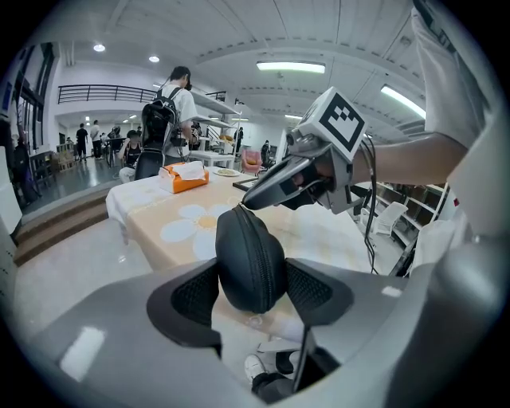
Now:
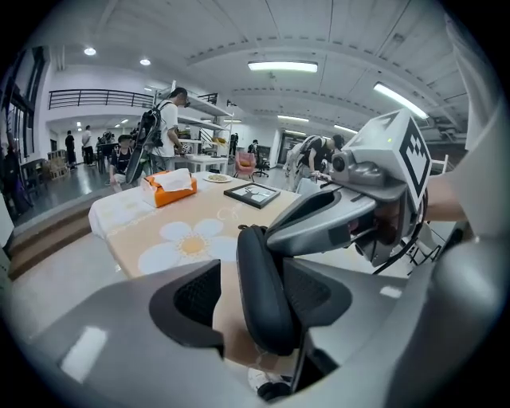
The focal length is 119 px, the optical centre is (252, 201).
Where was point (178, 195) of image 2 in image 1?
[192, 184]
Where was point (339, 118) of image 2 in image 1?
hidden
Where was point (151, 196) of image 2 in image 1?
[169, 183]
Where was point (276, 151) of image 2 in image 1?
[282, 150]
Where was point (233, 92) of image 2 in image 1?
[241, 90]
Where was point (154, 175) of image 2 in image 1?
[171, 165]
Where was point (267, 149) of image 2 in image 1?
[274, 148]
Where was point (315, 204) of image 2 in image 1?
moved
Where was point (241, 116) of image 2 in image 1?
[249, 115]
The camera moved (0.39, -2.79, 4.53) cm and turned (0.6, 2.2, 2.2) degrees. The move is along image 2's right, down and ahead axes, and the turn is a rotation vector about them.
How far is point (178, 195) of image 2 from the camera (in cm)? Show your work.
Match in image 1: (192, 184)
Lens distortion: too large to triangulate
Estimated depth ≈ 32.2 cm
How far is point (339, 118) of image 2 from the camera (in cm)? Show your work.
Match in image 1: hidden, so can't triangulate
Estimated depth ≈ 323.2 cm
